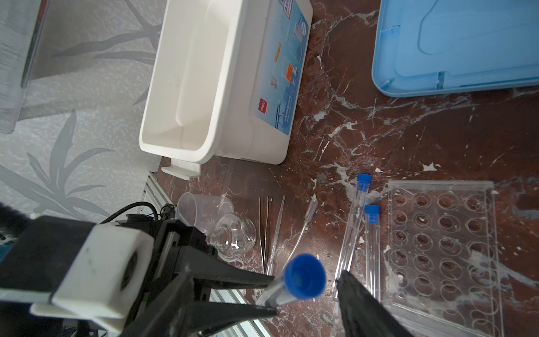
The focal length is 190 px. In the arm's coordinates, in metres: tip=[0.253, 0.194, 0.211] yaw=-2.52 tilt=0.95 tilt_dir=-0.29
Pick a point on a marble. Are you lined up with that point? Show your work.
Marble: at (461, 136)
Going straight down, the gripper lands at: (362, 239)
Gap right in the picture ≈ 0.108 m
Gap up in the picture ≈ 0.105 m
Picture right, in the arm's axes = (cos(yaw), sin(yaw)) = (cos(-2.52), sin(-2.52)) = (-0.813, -0.582)
Picture up, in the arm's axes = (-sin(yaw), cos(yaw)) = (0.582, -0.813)
Move = gap right × picture right + gap up × picture up = 0.108 × (-0.813, -0.582) + 0.105 × (0.582, -0.813) = (-0.027, -0.148) m
New position = tip + move = (0.253, 0.194) + (-0.027, -0.148) = (0.226, 0.046) m
Length of the move = √((-0.027)² + (-0.148)²) = 0.150 m
Lined up (within 0.02 m)? 0.150 ≥ 0.02, so no
